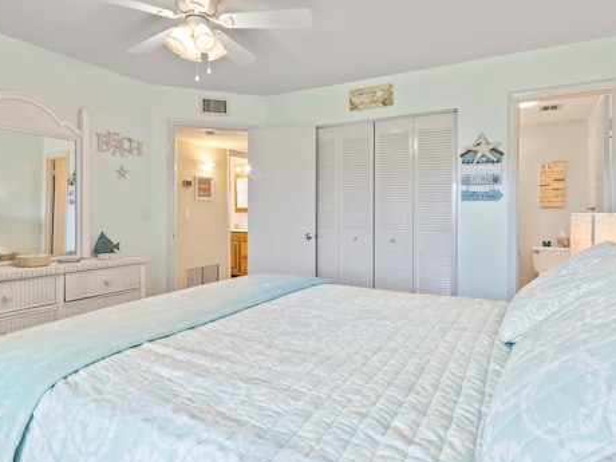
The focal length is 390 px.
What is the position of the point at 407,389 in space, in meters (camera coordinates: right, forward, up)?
(0.26, 1.02, -0.41)

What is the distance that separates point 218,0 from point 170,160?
197 centimetres

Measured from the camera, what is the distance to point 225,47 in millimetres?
2228

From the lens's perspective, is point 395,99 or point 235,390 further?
point 395,99

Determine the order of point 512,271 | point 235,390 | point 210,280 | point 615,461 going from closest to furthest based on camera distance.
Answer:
point 615,461 < point 235,390 < point 512,271 < point 210,280

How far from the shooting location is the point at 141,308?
167 cm

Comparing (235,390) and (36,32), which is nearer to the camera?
(235,390)

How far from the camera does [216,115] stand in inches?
156

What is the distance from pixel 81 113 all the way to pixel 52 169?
0.51 meters

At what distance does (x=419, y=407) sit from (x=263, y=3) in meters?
2.21

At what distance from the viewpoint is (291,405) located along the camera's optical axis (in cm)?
93

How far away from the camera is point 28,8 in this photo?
7.60 ft

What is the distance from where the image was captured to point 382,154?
3.58 meters

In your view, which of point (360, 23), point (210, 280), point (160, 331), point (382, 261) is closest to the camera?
point (160, 331)

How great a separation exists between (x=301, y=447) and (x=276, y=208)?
3.30 meters

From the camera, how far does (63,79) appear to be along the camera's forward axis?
3041 millimetres

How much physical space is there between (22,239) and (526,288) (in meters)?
3.16

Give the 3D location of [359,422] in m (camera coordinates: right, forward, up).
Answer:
(0.11, 0.86, -0.42)

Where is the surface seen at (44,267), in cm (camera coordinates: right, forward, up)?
(-177, 271, -24)

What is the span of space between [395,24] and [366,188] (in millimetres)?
1526

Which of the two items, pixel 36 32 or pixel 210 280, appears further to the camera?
pixel 210 280

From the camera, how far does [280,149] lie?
3925mm

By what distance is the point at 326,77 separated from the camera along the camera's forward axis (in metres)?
3.49
